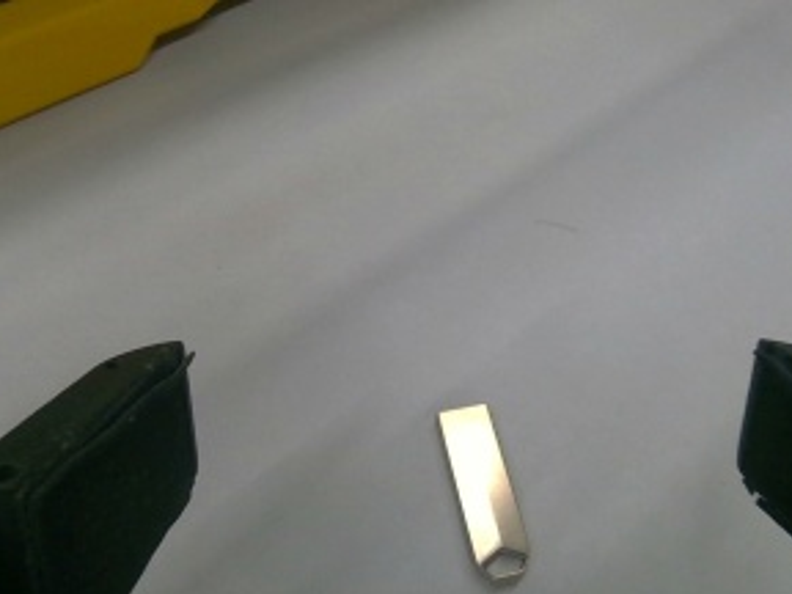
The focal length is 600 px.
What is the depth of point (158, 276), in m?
0.154
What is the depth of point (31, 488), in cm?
5.8
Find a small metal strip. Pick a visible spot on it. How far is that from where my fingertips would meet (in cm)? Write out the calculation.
Where the fingertips would meet: at (455, 369), depth ≈ 11.4 cm
Small metal strip: at (482, 490), depth ≈ 13.1 cm
Forward = object depth - fingertip depth = 13.1 - 11.4 = 1.7 cm
Right of the fingertips ≈ 0.8 cm
Down from the fingertips ≈ 2.8 cm
Distance = √(forward² + right² + down²) = √(1.7² + 0.8² + 2.8²) = 3.4 cm
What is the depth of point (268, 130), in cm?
18.1
